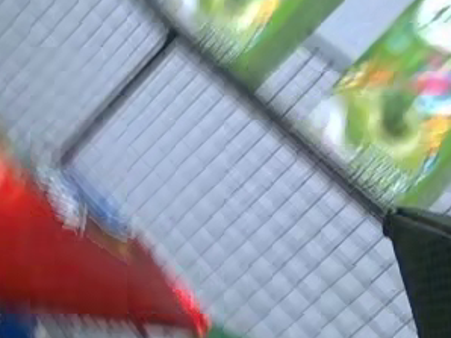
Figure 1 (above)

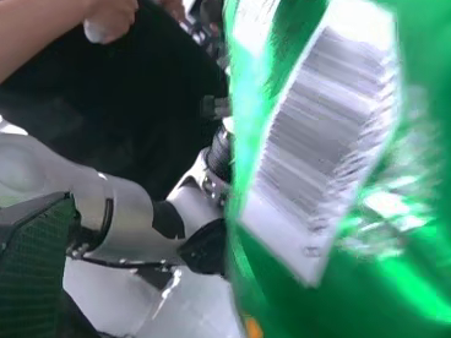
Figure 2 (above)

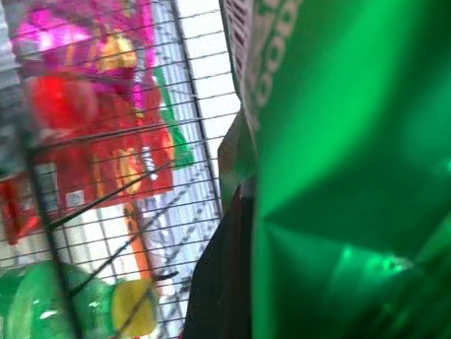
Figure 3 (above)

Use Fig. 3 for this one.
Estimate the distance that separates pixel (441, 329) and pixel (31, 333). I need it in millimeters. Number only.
195
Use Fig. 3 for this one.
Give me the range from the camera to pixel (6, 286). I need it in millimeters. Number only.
204
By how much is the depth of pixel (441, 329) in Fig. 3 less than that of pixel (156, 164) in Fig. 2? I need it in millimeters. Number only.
882
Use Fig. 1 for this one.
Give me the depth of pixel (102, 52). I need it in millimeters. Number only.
866
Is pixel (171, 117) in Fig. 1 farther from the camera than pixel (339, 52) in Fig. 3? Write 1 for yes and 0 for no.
1
